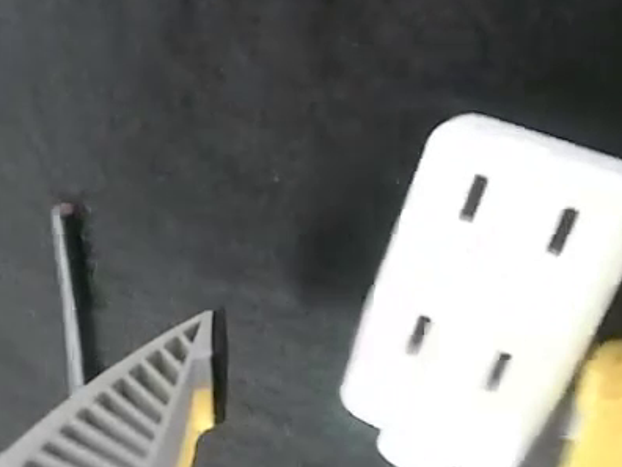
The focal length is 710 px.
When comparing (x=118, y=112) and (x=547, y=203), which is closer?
(x=547, y=203)

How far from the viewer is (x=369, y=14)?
129 millimetres

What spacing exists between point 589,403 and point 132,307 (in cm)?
9.7

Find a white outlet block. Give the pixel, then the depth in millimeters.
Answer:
(492,299), 119 millimeters

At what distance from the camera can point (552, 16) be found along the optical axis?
0.392 ft

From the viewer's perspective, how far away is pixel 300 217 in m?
0.143

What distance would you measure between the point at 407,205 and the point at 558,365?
1.37 inches

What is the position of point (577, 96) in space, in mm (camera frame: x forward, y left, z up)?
(121, -43, 22)

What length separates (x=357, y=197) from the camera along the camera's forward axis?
5.42 inches

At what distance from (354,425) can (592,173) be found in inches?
2.77

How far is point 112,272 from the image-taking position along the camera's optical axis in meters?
0.162

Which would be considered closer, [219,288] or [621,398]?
[621,398]

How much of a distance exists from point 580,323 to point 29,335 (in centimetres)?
12.8

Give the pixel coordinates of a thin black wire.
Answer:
(69, 290)

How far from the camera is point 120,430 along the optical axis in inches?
3.78

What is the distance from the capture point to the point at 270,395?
0.505 feet

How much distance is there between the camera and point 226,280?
15.2 cm

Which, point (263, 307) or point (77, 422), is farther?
point (263, 307)

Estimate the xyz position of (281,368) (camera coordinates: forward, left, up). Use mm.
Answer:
(152, 6, -29)
